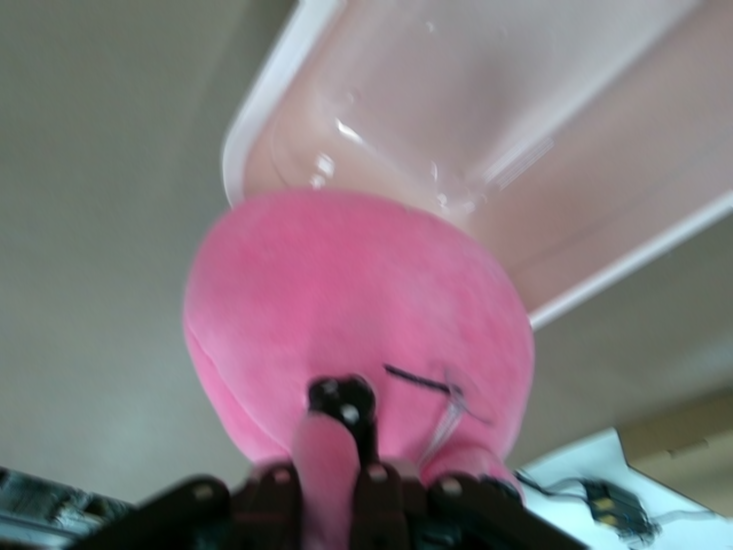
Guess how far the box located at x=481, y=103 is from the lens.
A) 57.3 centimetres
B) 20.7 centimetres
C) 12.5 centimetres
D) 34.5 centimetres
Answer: D)
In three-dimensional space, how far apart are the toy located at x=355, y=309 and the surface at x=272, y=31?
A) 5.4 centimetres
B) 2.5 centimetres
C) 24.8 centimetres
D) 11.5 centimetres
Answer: C)
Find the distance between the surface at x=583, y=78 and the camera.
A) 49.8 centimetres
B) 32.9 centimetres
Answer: B)
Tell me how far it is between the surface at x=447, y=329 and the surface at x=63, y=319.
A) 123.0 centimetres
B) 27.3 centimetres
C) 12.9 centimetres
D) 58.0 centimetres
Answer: D)
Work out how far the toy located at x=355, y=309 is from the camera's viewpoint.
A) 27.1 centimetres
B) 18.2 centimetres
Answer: B)
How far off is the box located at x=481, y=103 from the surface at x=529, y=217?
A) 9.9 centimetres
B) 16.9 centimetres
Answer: A)
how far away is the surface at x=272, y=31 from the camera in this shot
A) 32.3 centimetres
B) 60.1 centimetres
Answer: A)
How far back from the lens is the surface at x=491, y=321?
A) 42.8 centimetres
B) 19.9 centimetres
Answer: B)
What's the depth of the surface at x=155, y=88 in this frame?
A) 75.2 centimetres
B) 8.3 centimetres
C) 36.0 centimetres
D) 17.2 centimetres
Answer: C)
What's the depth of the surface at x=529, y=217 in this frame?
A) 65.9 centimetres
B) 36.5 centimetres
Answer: B)
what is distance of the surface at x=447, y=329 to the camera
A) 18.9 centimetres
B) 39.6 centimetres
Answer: A)
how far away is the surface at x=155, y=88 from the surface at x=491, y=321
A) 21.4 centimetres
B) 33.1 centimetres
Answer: B)
